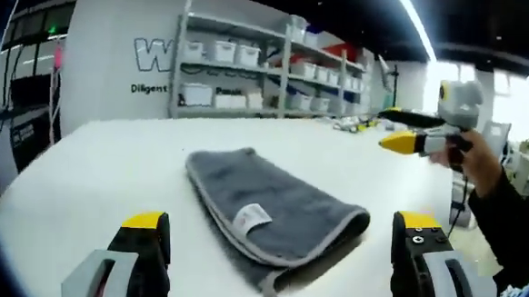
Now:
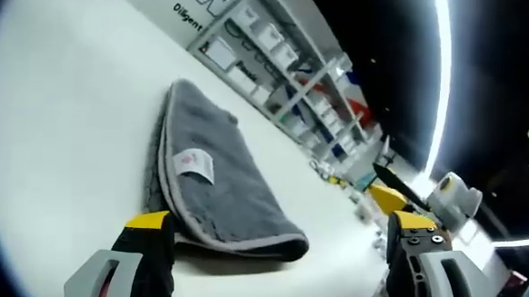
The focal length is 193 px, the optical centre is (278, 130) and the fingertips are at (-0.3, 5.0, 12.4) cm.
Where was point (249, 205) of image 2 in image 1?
[308, 214]
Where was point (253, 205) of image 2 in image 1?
[310, 212]
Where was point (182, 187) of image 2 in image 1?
[254, 241]
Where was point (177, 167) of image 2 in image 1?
[241, 231]
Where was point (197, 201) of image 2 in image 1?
[271, 242]
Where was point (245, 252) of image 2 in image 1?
[323, 252]
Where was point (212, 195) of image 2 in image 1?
[277, 229]
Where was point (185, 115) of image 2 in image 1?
[216, 184]
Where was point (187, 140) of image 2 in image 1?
[232, 203]
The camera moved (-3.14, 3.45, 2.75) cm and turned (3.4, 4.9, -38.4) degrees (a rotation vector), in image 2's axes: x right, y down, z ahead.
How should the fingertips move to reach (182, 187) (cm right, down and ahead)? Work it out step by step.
Match in image 1: (254, 241)
Lens distortion: too large to triangulate
Depth ~ 13.3 cm
Right of the camera ~ -7.5 cm
Down from the camera ~ 4.5 cm
Offset = (right, down, depth) - fingertips = (-7.5, 4.5, 13.3) - (-0.3, 5.0, 12.4) = (-7.2, -0.5, 0.9) cm
Between the fingers? no
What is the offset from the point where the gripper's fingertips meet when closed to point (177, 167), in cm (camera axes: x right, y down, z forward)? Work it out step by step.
Match in image 1: (241, 231)
Lens distortion: too large to triangulate
Depth ~ 14.9 cm
Right of the camera ~ -8.7 cm
Down from the camera ~ 3.2 cm
Offset = (right, down, depth) - fingertips = (-8.7, 3.2, 14.9) - (-0.3, 5.0, 12.4) = (-8.4, -1.8, 2.5) cm
Between the fingers? no
